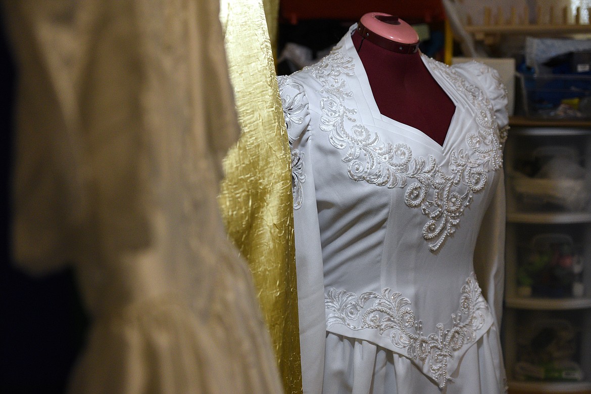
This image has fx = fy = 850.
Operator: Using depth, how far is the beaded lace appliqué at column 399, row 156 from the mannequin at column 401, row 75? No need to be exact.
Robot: The Euclidean distance from the beaded lace appliqué at column 399, row 156 to the mannequin at column 401, row 75 measures 0.2 metres.
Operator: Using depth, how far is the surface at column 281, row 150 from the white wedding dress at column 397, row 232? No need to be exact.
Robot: The Euclidean distance from the surface at column 281, row 150 to the white wedding dress at column 397, row 232 measures 0.3 metres.
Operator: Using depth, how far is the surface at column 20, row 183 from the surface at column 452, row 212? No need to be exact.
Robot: The Euclidean distance from the surface at column 20, row 183 to the surface at column 452, row 212 measures 0.9 metres.
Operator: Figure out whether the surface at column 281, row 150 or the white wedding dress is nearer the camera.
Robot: Of the two, the white wedding dress and the surface at column 281, row 150, the one nearest the camera is the surface at column 281, row 150.
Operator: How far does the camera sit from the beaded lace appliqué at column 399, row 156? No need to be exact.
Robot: The photo places the beaded lace appliqué at column 399, row 156 at a depth of 1.5 metres.
